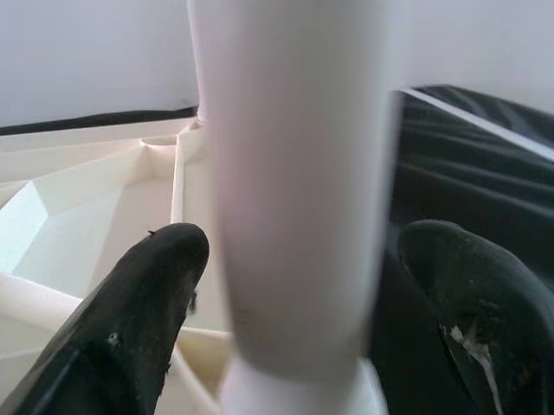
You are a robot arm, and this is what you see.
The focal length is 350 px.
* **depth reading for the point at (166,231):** 9 centimeters
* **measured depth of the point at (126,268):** 7 centimeters
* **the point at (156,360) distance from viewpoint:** 7 centimeters
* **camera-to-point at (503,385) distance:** 6 centimeters
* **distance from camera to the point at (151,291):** 7 centimeters
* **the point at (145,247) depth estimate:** 8 centimeters
